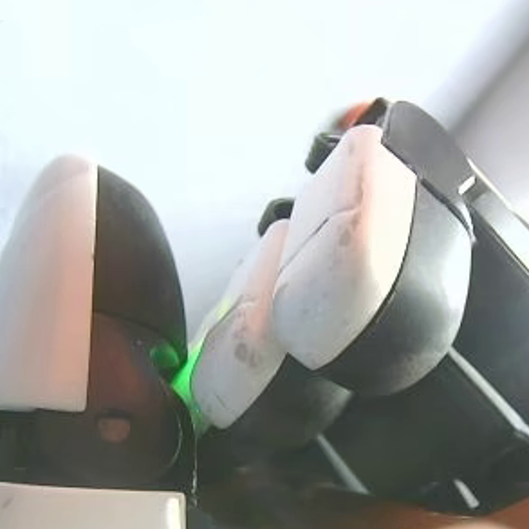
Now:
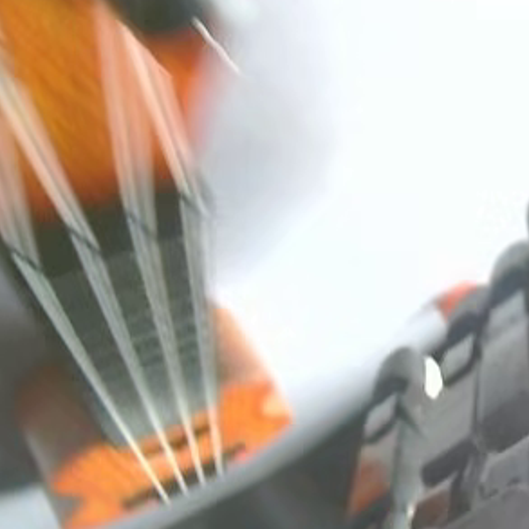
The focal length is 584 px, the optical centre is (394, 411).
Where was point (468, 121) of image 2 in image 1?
out of view
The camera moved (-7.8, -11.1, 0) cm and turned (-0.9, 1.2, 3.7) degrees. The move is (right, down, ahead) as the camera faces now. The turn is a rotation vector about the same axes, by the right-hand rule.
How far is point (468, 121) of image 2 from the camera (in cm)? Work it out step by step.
Same point in image 1: out of view, so can't triangulate
Estimated depth ≈ 18.7 cm
